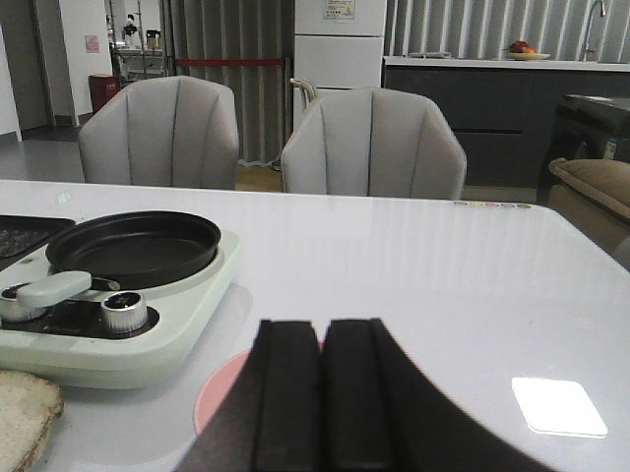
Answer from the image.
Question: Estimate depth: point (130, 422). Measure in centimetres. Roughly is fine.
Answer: Approximately 37 centimetres.

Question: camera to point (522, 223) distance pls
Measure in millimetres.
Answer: Approximately 799 millimetres.

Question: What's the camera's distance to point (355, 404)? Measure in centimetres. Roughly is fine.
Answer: Approximately 8 centimetres.

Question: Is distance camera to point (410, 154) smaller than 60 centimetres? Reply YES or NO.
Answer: NO.

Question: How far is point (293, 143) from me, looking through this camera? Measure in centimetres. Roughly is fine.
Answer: Approximately 126 centimetres.

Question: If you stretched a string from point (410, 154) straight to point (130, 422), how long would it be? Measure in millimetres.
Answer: Approximately 1060 millimetres.

